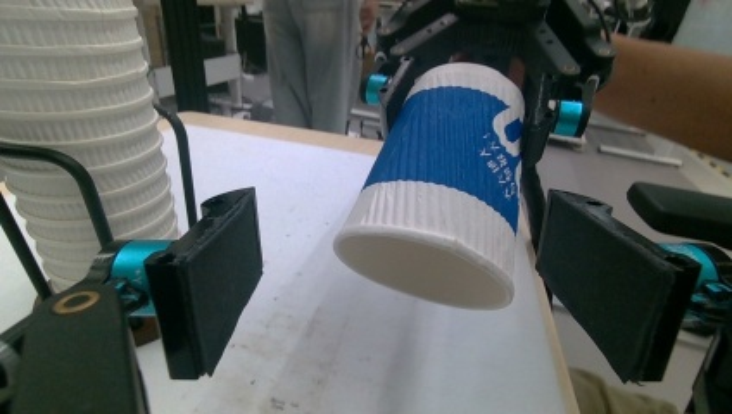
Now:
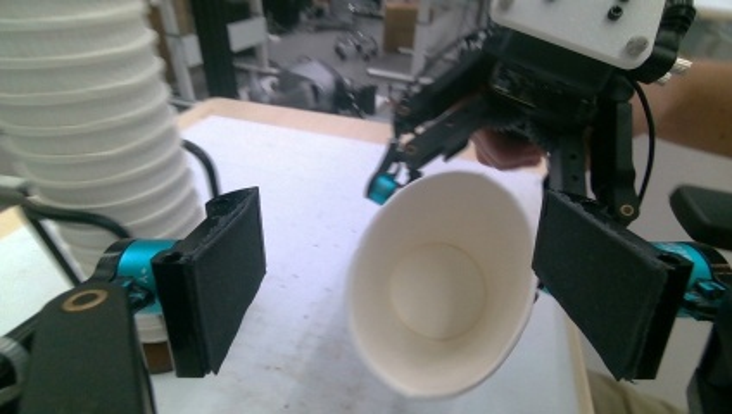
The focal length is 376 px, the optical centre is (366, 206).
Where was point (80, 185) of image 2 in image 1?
[38, 115]
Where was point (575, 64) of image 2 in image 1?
[538, 0]
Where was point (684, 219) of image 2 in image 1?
[640, 209]
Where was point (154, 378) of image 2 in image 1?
hidden
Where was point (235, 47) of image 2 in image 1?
[209, 81]
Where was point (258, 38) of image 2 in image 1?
[232, 74]
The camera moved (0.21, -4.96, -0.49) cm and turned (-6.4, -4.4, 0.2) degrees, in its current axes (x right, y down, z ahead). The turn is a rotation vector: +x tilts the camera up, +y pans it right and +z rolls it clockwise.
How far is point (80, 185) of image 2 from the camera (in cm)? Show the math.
In image 1: (38, 115)
Lens distortion: small
With the camera's turn undone = (38, 115) rotated by (6.4, 4.4, -0.2) degrees = (76, 77)
Parallax in y = 77 - 185 = -108 px
Pixels from centre = 77 - 206 = -129 px
Depth = (focal length * move down - pixels from centre * move ahead) / parallax = (376 * (-4.96) - (-129) * (-0.49)) / (-108) = (-1864.96 - 63.21) / (-108) = -1928.17 / (-108) = 17.9 cm
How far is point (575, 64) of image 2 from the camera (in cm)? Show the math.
In image 1: (538, 0)
Lens distortion: small
With the camera's turn undone = (538, 0) rotated by (6.4, 4.4, -0.2) degrees = (588, -69)
Parallax in y = -69 - 64 = -133 px
Pixels from centre = -69 - 206 = -275 px
Depth = (focal length * move down - pixels from centre * move ahead) / parallax = (376 * (-4.96) - (-275) * (-0.49)) / (-133) = (-1864.96 - 134.75) / (-133) = -1999.71 / (-133) = 15.0 cm
